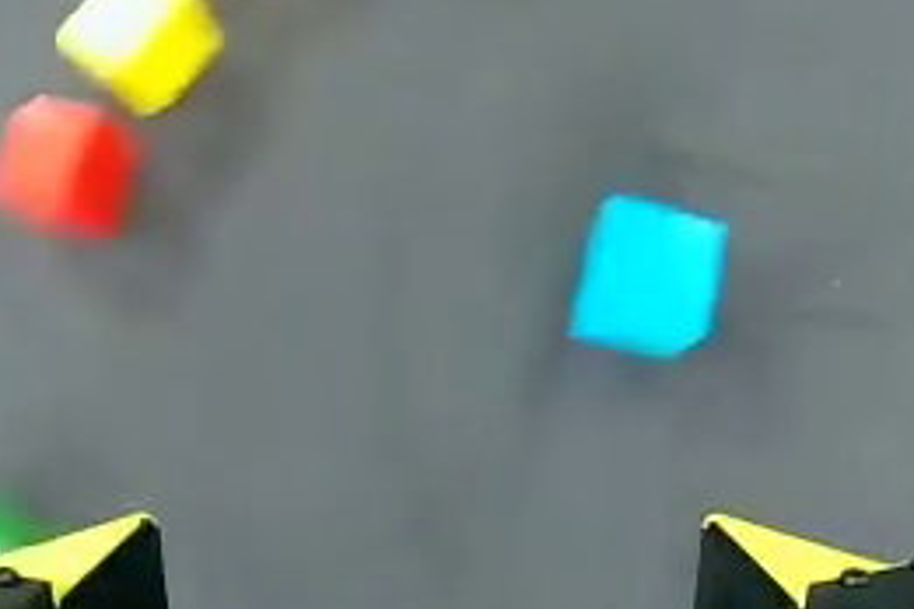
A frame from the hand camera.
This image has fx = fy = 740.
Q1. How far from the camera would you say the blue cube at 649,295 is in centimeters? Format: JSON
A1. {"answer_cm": 17.3}

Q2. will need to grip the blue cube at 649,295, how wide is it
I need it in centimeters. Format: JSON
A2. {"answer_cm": 3.4}

